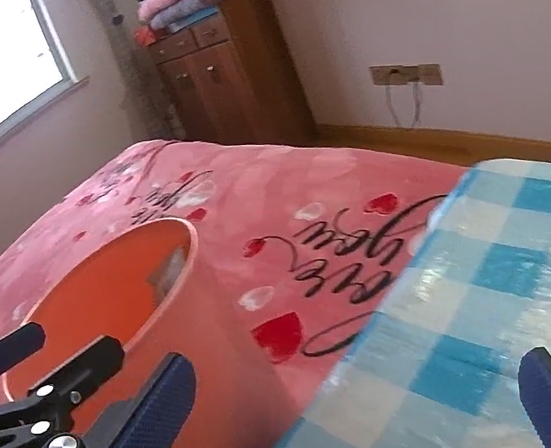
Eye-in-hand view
Operator: From where this photo was taken, how far away is point 360,27 in feet? Digits only.
Robot: 5.3
Operator: From where this photo was taken, how far away is point 115,35 in feet? Digits only.
Robot: 8.0
Operator: From where this photo was taken, how far away is point 314,165 in feet? Digits only.
Robot: 2.8
Operator: From where this photo was taken, how far away is point 176,48 in feet? Digits only.
Robot: 7.2
Operator: From where this photo was taken, how far away is point 90,50 in feet? Digits only.
Robot: 8.0
Operator: From where this photo was taken, how far away is point 81,274 in feet? Digits only.
Robot: 1.3
Operator: Estimate the distance between the camera and point 502,162. Give it in feet. Digits only.
Robot: 1.4
